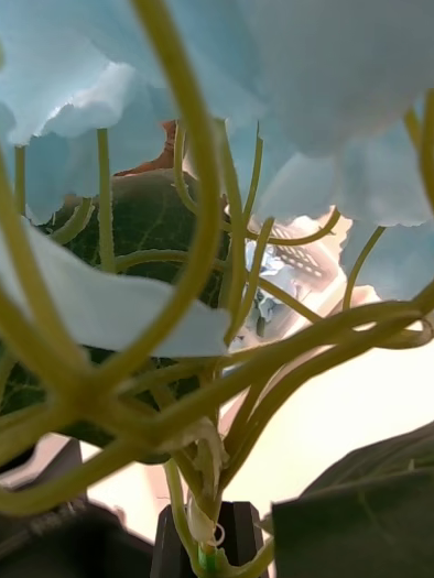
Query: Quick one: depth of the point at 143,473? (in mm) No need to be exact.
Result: 674 mm
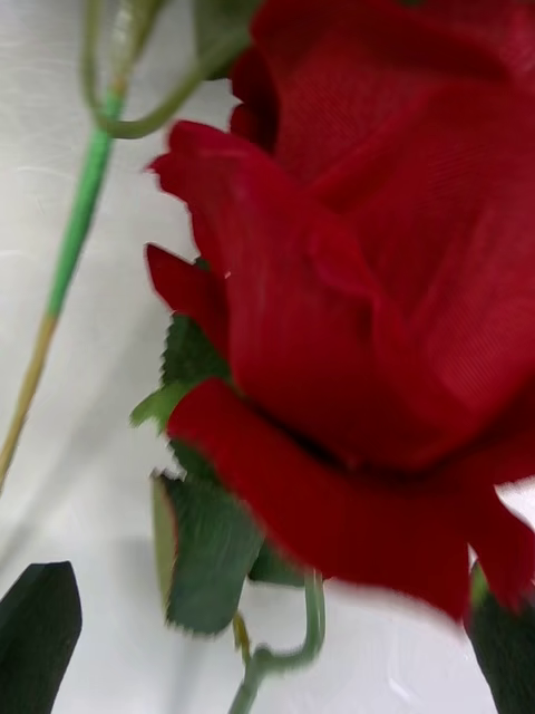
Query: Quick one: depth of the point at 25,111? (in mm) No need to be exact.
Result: 99 mm
